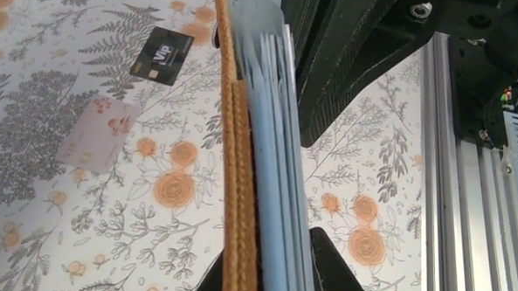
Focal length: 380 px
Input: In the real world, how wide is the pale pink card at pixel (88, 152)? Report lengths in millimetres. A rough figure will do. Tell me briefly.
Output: I'd put it at 54 mm.
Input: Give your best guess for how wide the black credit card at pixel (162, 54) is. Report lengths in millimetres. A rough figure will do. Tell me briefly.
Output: I'd put it at 53 mm.
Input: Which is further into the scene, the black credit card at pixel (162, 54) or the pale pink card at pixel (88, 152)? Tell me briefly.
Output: The black credit card is further.
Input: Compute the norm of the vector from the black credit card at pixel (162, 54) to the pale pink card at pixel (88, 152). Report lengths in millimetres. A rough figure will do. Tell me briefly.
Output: I get 150 mm.
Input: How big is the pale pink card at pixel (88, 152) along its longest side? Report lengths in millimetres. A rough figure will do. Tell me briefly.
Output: 82 mm, roughly.
